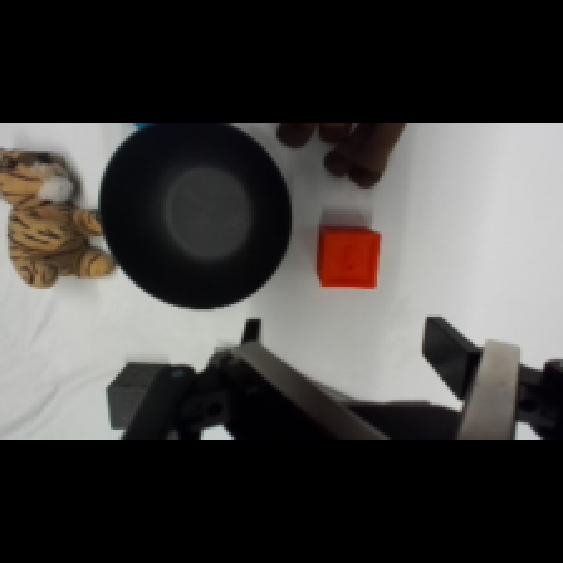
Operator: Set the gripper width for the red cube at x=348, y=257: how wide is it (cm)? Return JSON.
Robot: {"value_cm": 6}
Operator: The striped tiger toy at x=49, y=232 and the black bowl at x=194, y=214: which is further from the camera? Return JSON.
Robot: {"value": "black bowl"}
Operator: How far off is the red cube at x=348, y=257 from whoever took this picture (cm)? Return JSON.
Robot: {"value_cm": 30}
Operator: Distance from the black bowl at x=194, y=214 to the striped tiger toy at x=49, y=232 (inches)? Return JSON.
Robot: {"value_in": 5}
